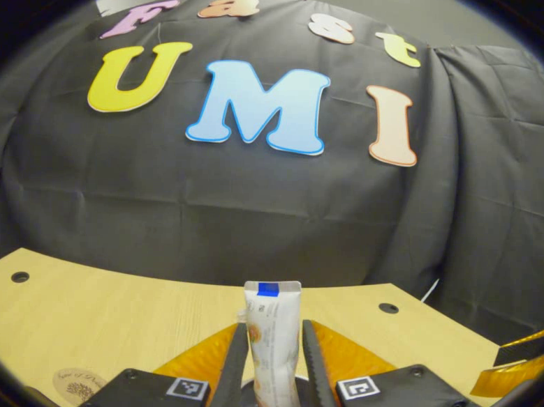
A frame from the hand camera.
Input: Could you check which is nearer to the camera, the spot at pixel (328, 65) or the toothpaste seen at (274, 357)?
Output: The toothpaste seen at (274, 357) is nearer the lens.
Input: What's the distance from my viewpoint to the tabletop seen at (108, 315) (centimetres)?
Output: Estimated at 27.4 cm.
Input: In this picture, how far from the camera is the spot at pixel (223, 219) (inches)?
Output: 25.7 in from the camera.
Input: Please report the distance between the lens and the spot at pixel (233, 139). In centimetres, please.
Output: Roughly 64.4 cm from the viewpoint.
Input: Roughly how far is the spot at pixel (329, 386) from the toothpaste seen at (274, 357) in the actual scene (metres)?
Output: Looks like 0.051 m.
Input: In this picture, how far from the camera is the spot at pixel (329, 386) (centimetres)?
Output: About 5.9 cm.
